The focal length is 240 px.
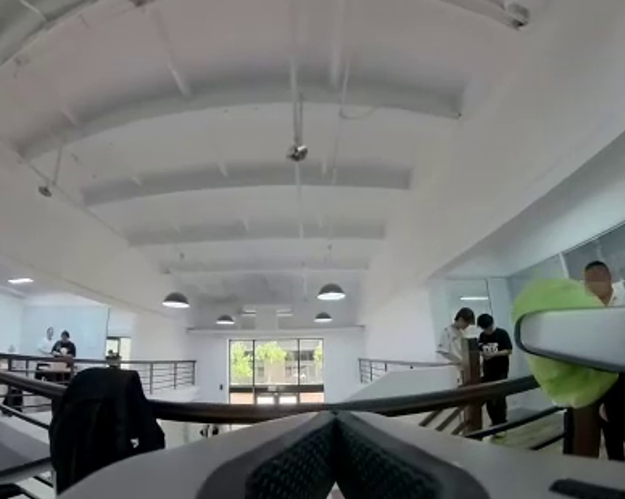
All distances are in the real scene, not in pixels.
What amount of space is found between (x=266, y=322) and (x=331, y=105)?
19.645ft

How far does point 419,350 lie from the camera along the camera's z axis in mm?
3466

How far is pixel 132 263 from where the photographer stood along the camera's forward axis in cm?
471.6

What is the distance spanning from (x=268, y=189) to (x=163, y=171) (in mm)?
1589

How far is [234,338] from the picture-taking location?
6767 mm

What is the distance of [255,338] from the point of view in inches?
264.13

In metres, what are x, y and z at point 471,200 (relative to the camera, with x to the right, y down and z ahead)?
(1.564, -0.545, 2.170)

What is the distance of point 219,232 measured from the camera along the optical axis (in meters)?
4.726

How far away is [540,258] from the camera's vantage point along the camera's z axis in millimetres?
2753

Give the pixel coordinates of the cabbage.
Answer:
[561, 382]

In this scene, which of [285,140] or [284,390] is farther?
[284,390]

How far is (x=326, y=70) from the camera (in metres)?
2.145

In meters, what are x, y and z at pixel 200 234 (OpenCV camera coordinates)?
(-2.217, -0.348, 4.702)

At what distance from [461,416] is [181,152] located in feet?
14.886

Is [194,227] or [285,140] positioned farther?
[194,227]

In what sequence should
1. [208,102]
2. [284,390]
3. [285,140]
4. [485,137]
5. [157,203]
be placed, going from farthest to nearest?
[284,390] → [157,203] → [285,140] → [208,102] → [485,137]

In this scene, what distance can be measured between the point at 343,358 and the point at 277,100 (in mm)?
6306

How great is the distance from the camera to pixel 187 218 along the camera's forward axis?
14.184 feet
